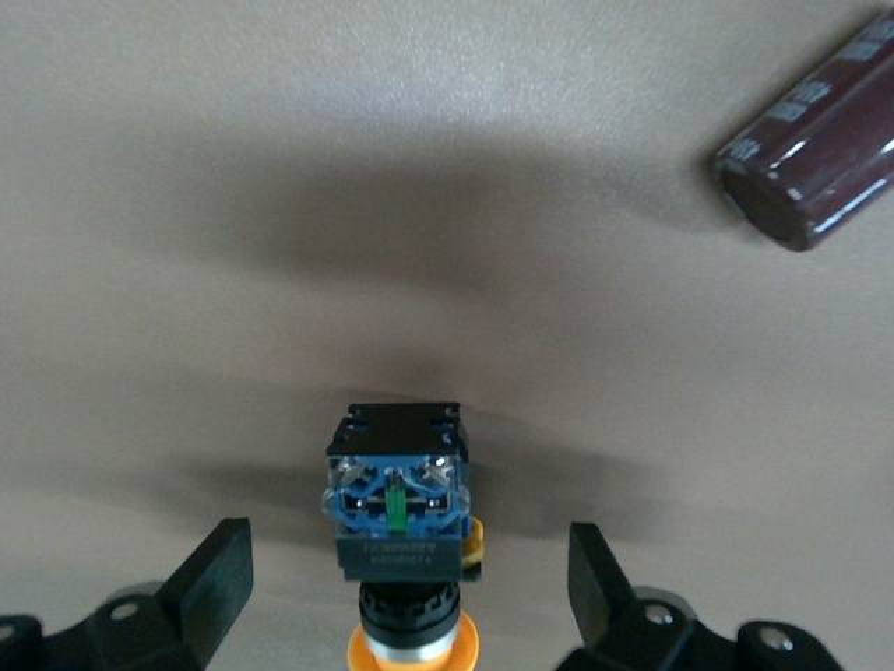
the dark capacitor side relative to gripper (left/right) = right
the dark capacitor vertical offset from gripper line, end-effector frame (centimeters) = 10.1 up
